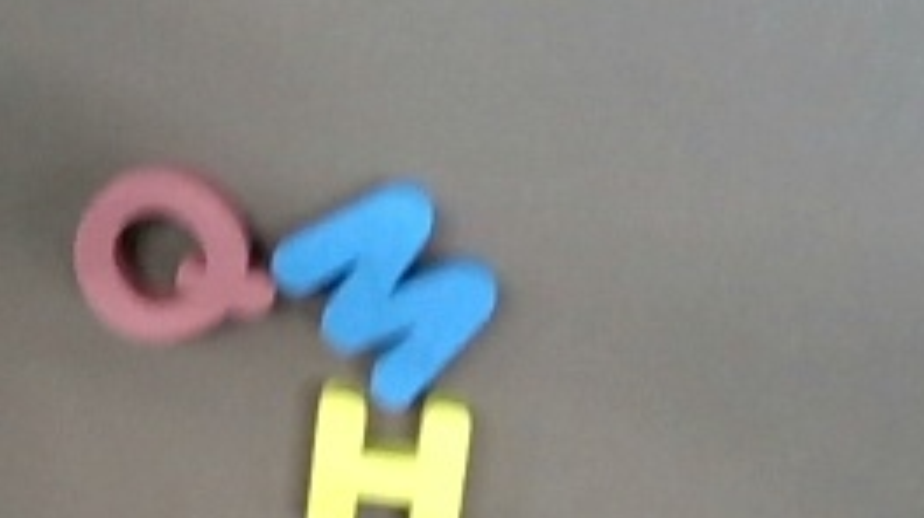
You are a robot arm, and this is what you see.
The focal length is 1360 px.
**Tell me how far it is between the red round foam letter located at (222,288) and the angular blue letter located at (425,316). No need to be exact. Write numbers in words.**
four centimetres

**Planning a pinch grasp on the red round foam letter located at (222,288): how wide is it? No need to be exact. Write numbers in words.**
three centimetres

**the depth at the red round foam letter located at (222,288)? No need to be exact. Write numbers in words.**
twenty-five centimetres

